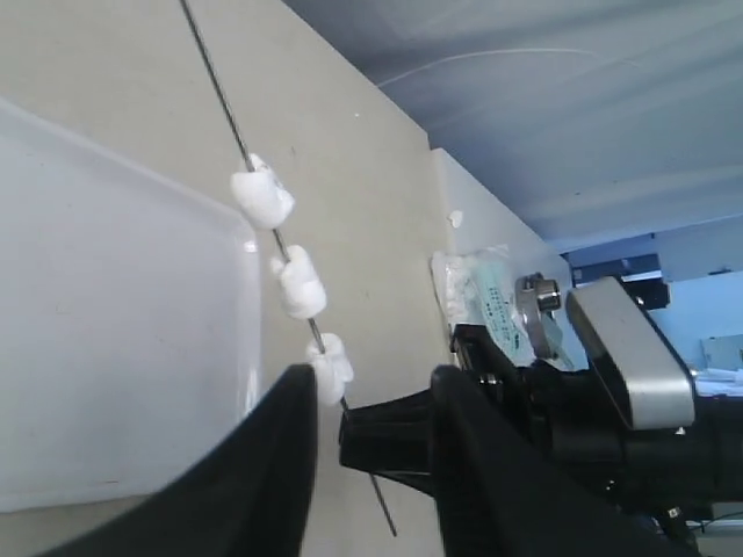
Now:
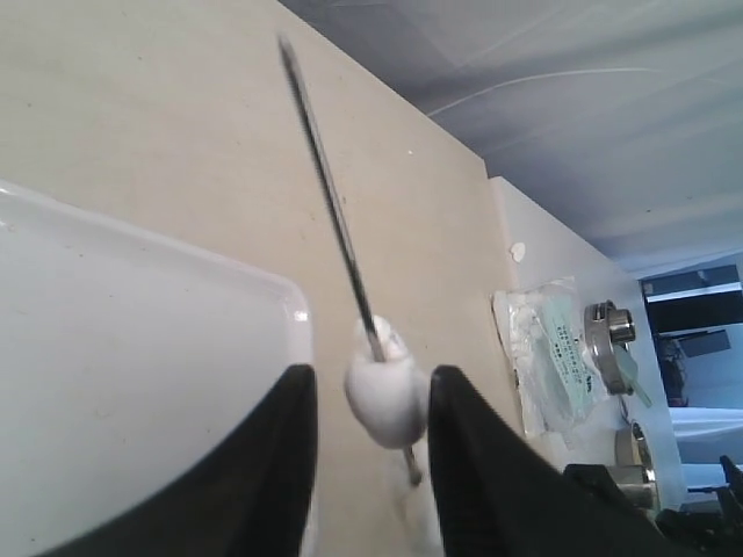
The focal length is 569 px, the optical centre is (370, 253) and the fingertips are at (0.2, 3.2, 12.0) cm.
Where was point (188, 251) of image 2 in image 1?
[144, 172]
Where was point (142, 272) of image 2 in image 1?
[99, 186]
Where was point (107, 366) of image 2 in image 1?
[66, 268]
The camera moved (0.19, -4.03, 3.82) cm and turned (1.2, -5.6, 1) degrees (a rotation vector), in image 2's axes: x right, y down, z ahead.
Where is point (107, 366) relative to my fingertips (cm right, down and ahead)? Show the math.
Same point in image 1: (66, 268)
Lens distortion: small
Without the rotation = (66, 268) rotated by (-1.2, 5.6, -1) degrees = (134, 284)
Disparity in y = 284 - 366 = -82 px
Pixels from centre = 284 - 253 = 31 px
Depth = (focal length * move down - pixels from centre * move ahead) / disparity = (569 * (-4.03) - 31 * 3.82) / (-82) = (-2293.07 - 118.42) / (-82) = -2411.49 / (-82) = 29.4 cm
Right of the camera: about -13.4 cm
Down from the camera: about 5.8 cm
From the fingertips = (right, down, depth) - fingertips = (-13.4, 5.8, 29.4) - (0.2, 3.2, 12.0) = (-13.6, 2.6, 17.4) cm
Between the fingers? no
